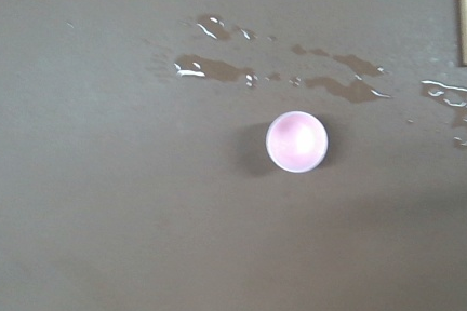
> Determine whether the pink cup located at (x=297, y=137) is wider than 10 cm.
no
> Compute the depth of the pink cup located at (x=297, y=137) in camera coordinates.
roughly 55.7 cm
